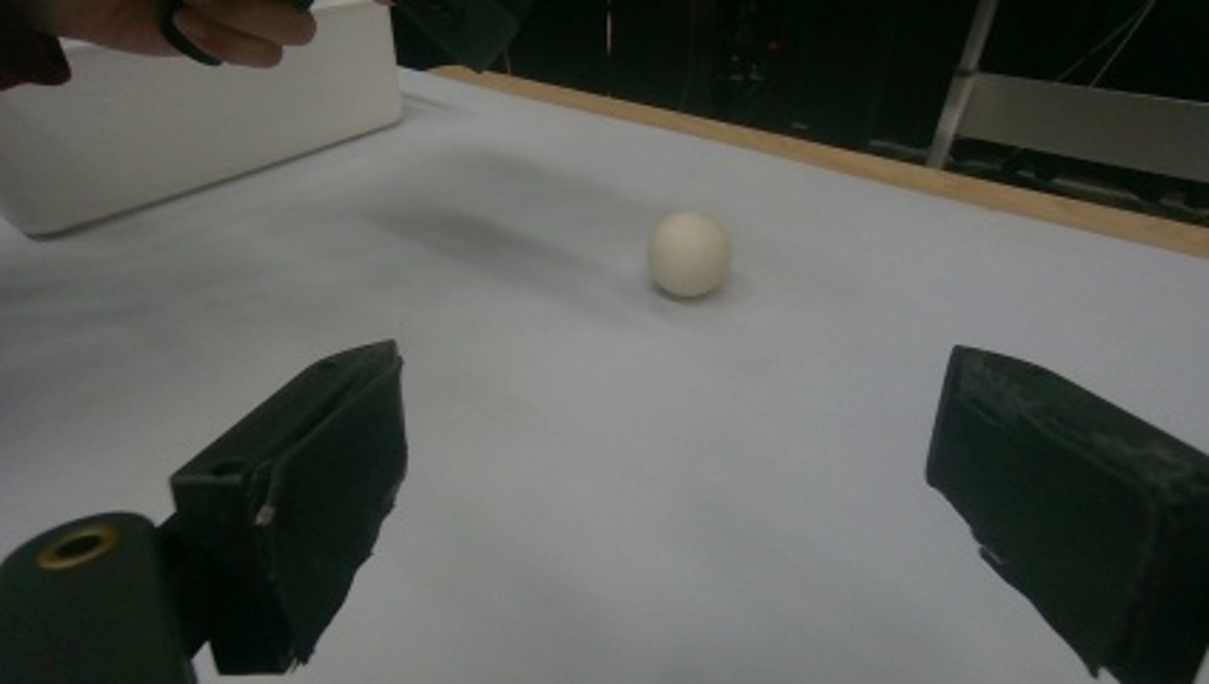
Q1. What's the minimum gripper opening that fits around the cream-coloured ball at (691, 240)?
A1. 3.6 cm.

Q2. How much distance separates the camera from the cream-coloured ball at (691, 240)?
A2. 27.8 cm.

